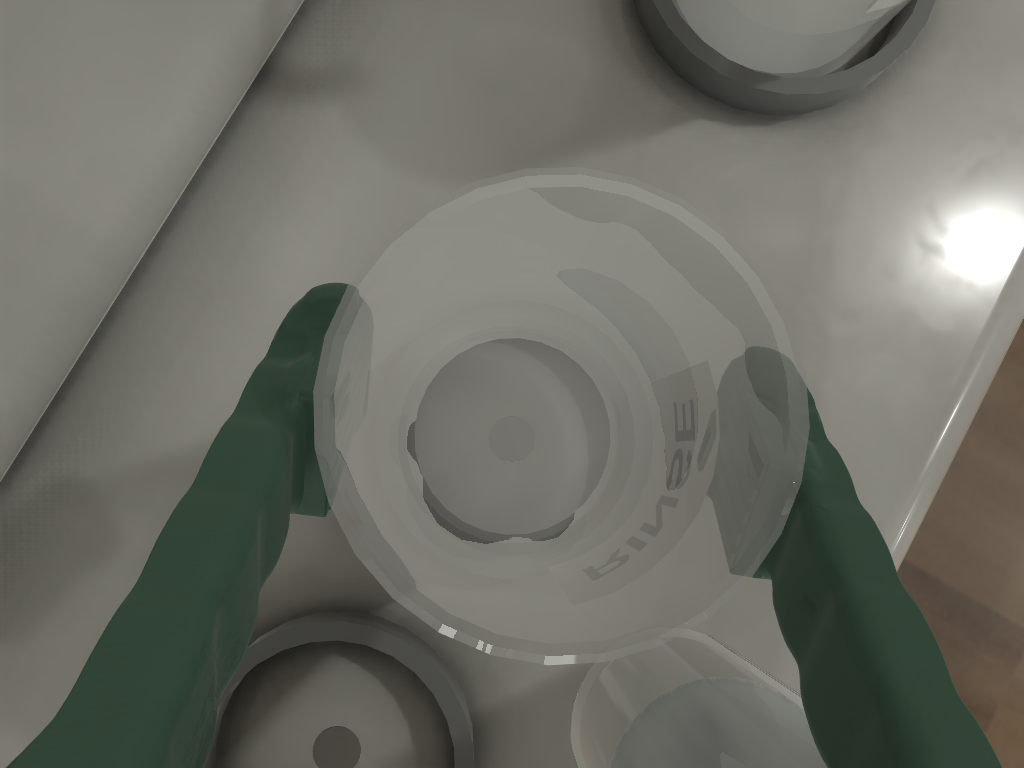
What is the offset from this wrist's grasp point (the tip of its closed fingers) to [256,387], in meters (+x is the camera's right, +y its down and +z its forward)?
(-0.048, -0.001, -0.038)

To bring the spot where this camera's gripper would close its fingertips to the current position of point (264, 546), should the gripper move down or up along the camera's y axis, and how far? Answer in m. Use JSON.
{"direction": "down", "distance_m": 0.022}

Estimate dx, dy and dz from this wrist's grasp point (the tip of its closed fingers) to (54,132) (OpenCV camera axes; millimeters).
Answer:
(-120, -64, 32)

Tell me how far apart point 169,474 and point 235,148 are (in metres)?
0.117

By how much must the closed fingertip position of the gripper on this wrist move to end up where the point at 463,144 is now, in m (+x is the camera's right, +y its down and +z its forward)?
(-0.024, -0.088, 0.125)

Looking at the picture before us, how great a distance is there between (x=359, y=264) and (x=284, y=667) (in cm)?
14.0

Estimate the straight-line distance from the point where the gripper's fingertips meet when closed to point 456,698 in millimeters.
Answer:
136

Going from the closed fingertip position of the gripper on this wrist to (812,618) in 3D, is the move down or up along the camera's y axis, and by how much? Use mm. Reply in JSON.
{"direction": "down", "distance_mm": 34}

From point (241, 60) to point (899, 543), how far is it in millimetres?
282

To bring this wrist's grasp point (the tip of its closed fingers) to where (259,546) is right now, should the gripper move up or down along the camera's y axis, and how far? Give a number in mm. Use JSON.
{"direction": "down", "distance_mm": 21}

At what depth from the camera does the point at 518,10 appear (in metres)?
0.307

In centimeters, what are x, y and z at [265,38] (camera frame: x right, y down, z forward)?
(-8.4, -11.7, 28.4)

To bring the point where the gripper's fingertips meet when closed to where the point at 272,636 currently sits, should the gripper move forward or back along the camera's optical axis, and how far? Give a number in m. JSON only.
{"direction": "forward", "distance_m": 0.089}

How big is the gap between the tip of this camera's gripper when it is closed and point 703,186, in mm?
161

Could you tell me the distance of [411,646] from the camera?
0.268 m

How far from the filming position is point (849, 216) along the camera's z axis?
307mm

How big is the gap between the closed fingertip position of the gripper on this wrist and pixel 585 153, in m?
0.155

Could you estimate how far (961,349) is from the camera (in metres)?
0.305

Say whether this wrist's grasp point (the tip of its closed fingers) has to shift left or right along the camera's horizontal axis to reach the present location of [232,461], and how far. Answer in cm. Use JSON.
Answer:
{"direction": "left", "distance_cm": 4.6}

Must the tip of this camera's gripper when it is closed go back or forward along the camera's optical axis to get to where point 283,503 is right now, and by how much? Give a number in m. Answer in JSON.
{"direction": "back", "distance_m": 0.049}
